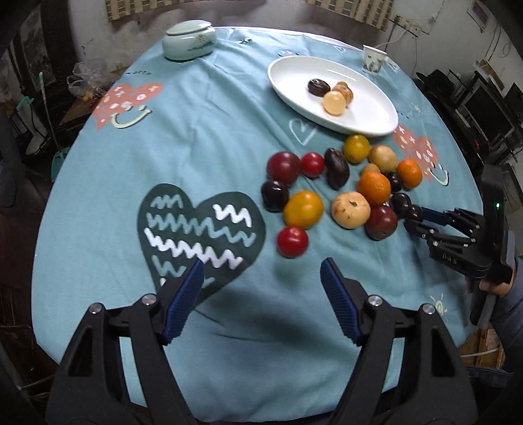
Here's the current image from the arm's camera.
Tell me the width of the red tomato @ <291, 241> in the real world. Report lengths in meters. Roughly 0.030m
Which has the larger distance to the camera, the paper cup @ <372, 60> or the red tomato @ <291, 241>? The paper cup
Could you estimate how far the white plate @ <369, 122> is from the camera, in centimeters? Roughly 30.1cm
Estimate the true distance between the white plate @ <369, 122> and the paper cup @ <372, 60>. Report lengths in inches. Roughly 11.4in
